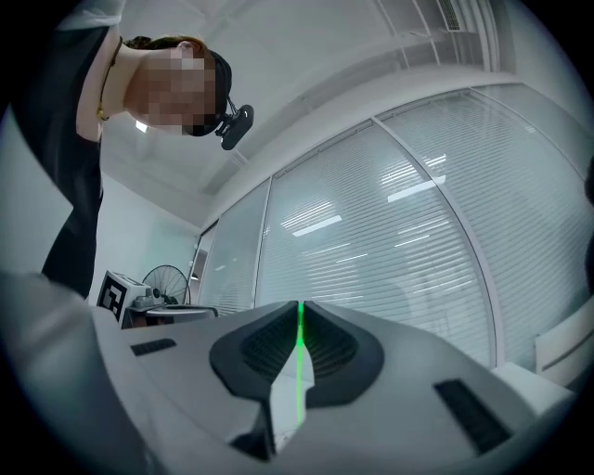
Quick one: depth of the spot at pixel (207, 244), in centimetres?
Approx. 225.0 centimetres
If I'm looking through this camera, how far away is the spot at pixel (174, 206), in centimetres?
Approx. 210.6 centimetres
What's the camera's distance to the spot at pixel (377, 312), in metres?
Approx. 0.436 metres
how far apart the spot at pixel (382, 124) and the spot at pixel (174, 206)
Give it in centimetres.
Approx. 325.0 centimetres
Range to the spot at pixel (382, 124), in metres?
Approx. 0.768 metres
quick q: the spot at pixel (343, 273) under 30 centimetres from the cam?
Nope
